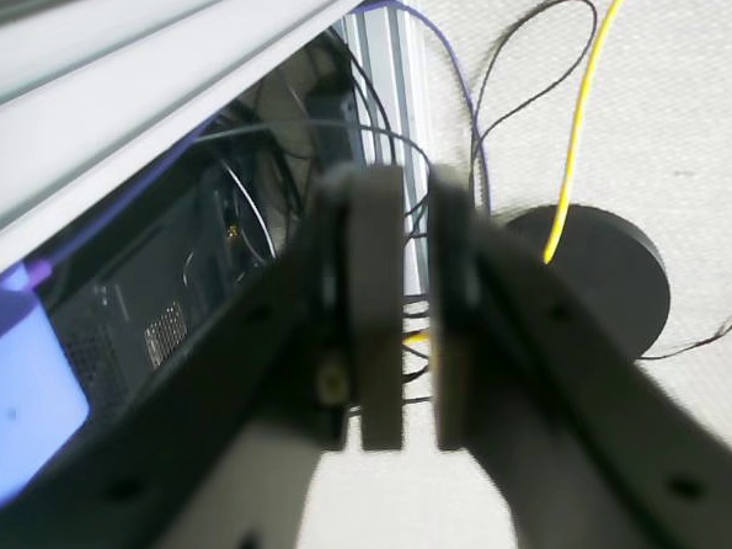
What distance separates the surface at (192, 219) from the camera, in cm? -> 67.6 centimeters.
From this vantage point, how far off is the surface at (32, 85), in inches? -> 8.2 inches.
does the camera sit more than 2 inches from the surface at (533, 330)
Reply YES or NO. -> YES.
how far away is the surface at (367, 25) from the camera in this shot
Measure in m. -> 0.646 meters.
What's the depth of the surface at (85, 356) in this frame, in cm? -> 54.0 centimeters.
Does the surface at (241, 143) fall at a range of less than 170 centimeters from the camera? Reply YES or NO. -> YES.
